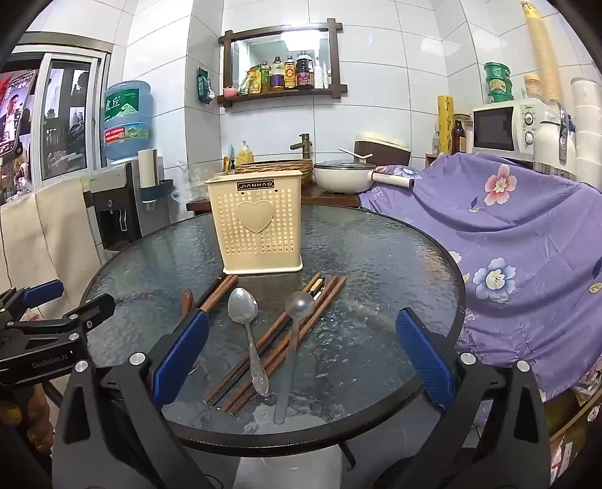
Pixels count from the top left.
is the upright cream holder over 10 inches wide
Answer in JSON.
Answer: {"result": false}
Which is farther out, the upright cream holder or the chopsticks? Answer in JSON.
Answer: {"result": "upright cream holder"}
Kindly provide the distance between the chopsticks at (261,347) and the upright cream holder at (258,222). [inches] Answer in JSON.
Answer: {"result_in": 7.4}
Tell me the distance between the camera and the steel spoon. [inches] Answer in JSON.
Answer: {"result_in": 9.4}
